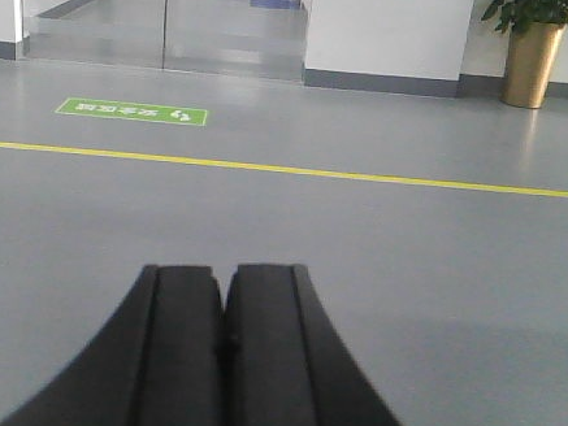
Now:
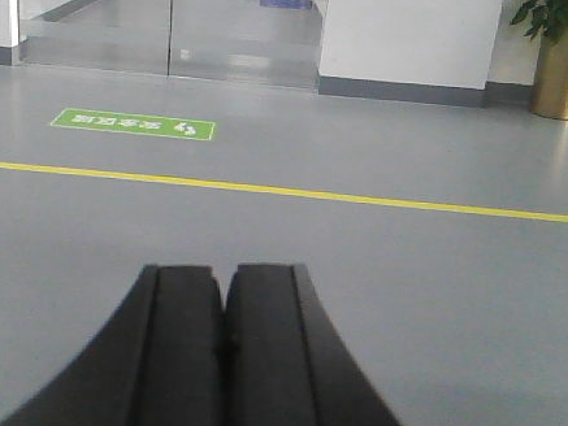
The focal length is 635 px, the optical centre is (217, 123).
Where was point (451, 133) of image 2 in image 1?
[425, 119]
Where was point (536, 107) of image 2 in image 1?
[506, 96]
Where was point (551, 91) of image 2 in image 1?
[520, 82]
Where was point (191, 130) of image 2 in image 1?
[186, 117]
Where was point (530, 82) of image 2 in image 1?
[501, 74]
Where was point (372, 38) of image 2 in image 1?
[353, 33]
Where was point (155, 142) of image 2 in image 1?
[152, 127]
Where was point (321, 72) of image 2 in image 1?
[307, 65]
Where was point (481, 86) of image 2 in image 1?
[455, 77]
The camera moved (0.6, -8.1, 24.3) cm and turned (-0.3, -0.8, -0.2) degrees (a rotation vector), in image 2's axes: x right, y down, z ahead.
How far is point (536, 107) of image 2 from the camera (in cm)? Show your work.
In image 1: (506, 96)
Lens distortion: small
Without the rotation = (506, 96) rotated by (0.3, 0.8, 0.2) degrees = (517, 94)
Shift in x = 517 - 536 = -19 px
Pixels from centre = 517 - 217 = 300 px
Depth = (focal length * move right - pixels from centre * move ahead) / shift = (635 * 0.6 - 300 * 24.3) / (-19) = (381 - 7290) / (-19) = -6909 / (-19) = 363.6 cm
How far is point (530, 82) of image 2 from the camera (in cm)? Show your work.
In image 1: (501, 74)
Lens distortion: small
Without the rotation = (501, 74) rotated by (0.3, 0.8, 0.2) degrees = (512, 71)
Shift in x = 512 - 530 = -18 px
Pixels from centre = 512 - 217 = 295 px
Depth = (focal length * move right - pixels from centre * move ahead) / shift = (635 * 0.6 - 295 * 24.3) / (-18) = (381 - 7168.5) / (-18) = -6787.5 / (-18) = 377.1 cm
